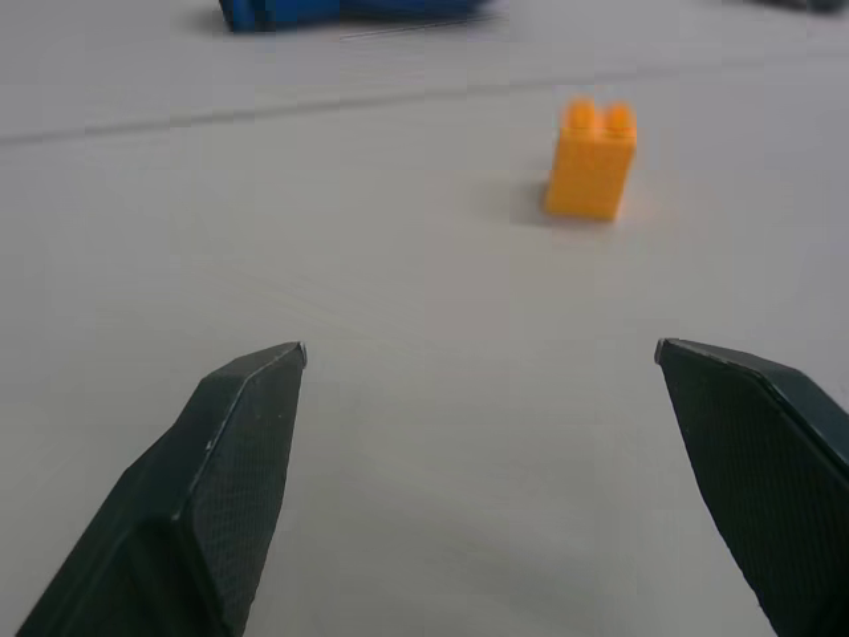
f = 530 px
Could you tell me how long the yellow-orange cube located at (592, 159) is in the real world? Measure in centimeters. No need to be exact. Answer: 5 centimeters
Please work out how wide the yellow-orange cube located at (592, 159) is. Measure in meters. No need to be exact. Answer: 0.03 meters
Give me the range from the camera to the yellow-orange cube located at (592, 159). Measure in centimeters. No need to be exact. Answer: 21 centimeters
